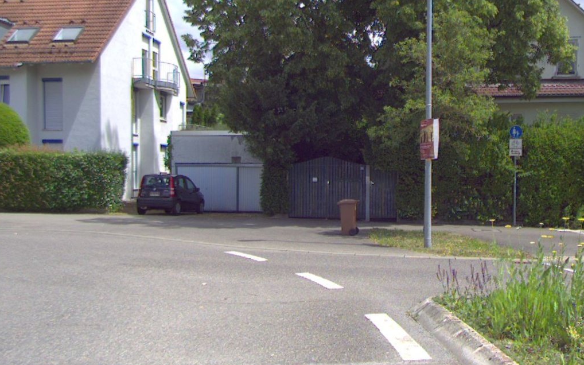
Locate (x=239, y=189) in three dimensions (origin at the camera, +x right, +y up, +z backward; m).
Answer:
(-2.29, -0.28, -25.43)

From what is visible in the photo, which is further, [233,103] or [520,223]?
[233,103]

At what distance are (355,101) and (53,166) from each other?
11.2 meters

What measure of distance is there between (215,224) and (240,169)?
9110mm

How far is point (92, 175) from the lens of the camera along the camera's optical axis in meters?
21.1

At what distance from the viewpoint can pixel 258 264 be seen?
31.2ft

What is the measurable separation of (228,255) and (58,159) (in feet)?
42.3

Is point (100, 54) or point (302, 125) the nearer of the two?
point (302, 125)

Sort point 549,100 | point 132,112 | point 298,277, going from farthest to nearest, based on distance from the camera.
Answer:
point 132,112 → point 549,100 → point 298,277

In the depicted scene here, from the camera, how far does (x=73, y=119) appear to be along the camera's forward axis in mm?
26794

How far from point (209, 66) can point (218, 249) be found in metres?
12.9

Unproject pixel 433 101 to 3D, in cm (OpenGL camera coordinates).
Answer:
(385, 209, -1497)

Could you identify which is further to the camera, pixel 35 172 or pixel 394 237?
pixel 35 172

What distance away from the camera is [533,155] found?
17.9m

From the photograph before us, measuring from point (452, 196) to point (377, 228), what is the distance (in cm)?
497

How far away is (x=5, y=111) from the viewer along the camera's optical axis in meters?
22.3

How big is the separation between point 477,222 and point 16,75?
69.3ft

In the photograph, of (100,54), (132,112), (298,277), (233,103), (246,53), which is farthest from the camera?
(132,112)

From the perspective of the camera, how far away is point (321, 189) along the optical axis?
19.7 metres

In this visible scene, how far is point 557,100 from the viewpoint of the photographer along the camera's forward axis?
914 inches

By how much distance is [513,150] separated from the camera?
18167 mm

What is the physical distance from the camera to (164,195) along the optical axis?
21118mm

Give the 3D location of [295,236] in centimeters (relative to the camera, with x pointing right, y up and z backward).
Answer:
(9, -124, -1347)
